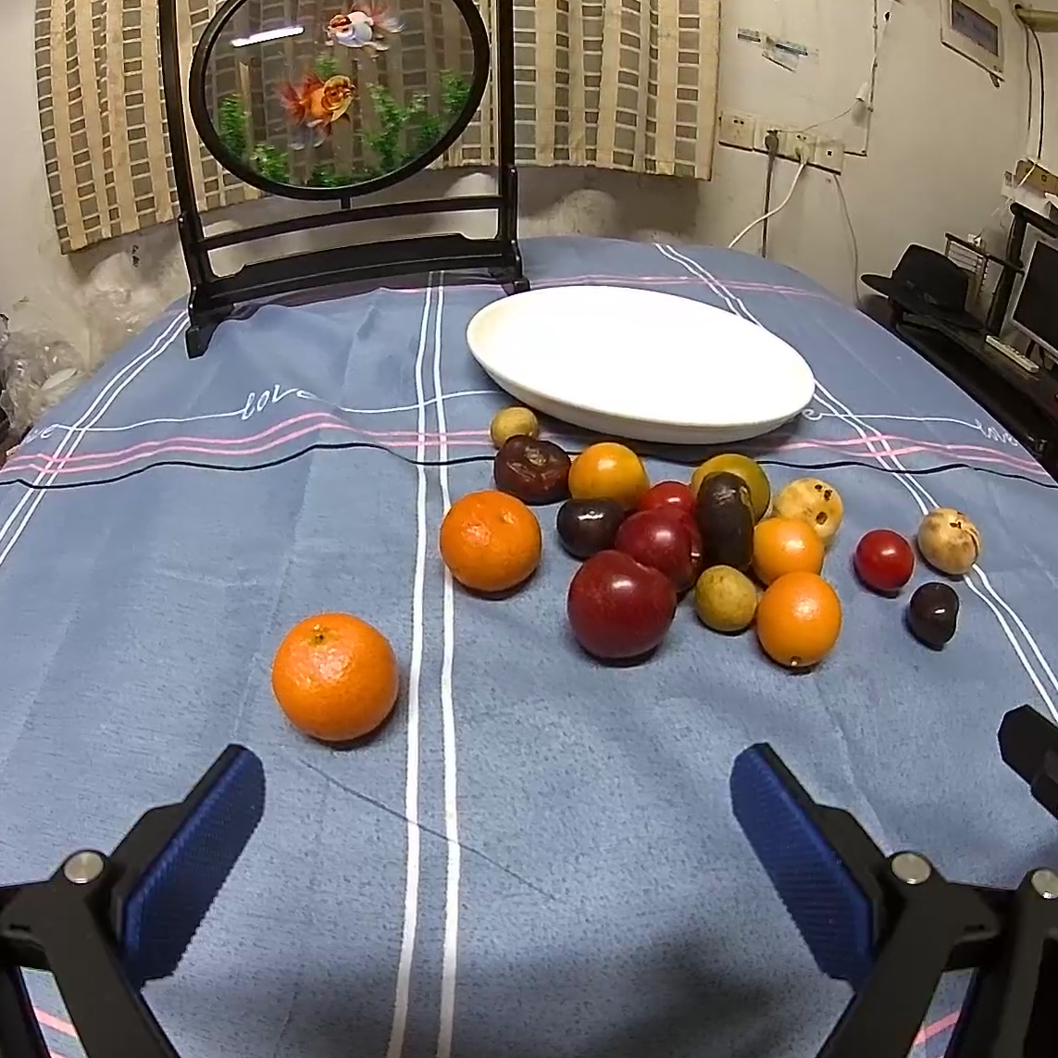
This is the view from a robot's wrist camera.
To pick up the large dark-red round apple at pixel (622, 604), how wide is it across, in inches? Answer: The large dark-red round apple at pixel (622, 604): about 1.6 inches.
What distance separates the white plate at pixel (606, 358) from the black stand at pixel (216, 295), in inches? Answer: I get 16.9 inches.
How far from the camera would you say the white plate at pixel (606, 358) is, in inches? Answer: 16.0 inches from the camera.
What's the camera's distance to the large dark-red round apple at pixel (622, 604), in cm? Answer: Looks like 20.2 centimeters.
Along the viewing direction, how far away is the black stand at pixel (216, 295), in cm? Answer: Estimated at 51.0 centimeters.
